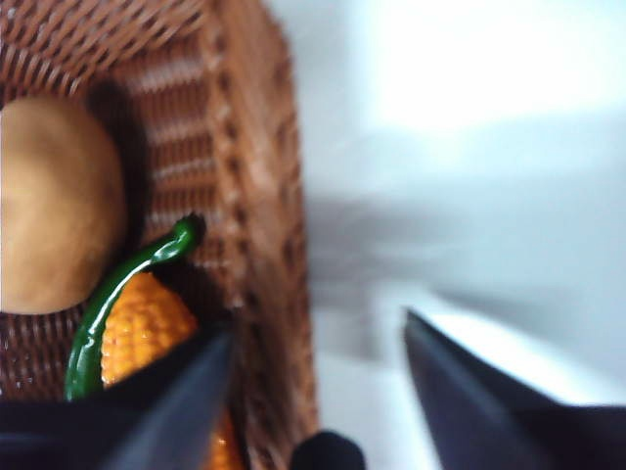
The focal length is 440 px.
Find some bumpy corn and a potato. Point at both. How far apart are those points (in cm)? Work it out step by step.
Bumpy corn: pixel (148, 334), depth ≈ 15.9 cm
Potato: pixel (54, 206), depth ≈ 16.1 cm
Difference in the image plane ≈ 5.8 cm
Depth difference = 16.1 − 15.9 = 0.2 cm
Distance = √(difference in the image plane² + depth difference²) = √(5.8² + 0.2²) = 5.8 cm
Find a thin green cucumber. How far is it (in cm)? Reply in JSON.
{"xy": [125, 276], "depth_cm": 18.1}
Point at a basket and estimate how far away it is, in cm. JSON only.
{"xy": [249, 147], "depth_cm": 10.8}
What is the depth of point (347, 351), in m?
0.18
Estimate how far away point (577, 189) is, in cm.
13.0
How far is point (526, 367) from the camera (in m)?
0.14
